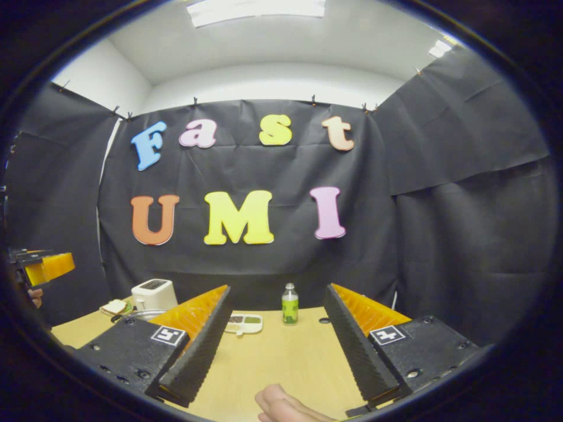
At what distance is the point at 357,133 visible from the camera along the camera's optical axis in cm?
112.0

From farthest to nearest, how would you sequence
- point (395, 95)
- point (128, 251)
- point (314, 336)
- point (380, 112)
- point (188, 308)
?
point (380, 112) → point (395, 95) → point (128, 251) → point (314, 336) → point (188, 308)

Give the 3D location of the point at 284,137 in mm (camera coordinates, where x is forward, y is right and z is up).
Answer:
(1099, 19, 523)

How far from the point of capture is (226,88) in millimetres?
1178

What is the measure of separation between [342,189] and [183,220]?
89.2cm

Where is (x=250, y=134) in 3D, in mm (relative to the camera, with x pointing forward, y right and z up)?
(1081, -193, 545)

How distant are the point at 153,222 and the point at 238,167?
1.946ft

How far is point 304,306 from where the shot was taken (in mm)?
883

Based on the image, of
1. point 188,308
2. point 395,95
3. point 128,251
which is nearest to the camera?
point 188,308

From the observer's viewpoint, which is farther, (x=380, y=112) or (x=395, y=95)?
(x=380, y=112)

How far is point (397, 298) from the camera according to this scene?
852mm

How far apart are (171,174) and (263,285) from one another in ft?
2.855

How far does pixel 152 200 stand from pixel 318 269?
1.000m

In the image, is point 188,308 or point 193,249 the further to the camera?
point 193,249

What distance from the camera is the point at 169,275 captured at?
826 mm

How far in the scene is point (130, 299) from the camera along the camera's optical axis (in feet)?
2.136

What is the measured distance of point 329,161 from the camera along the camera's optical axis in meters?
1.068

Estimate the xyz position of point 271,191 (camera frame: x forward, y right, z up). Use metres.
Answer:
(1.018, -0.052, 0.118)

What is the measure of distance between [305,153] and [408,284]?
3.419ft

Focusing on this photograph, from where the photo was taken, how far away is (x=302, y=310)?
29.16 inches

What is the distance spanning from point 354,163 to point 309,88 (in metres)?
0.929

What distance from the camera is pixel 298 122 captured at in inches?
44.76
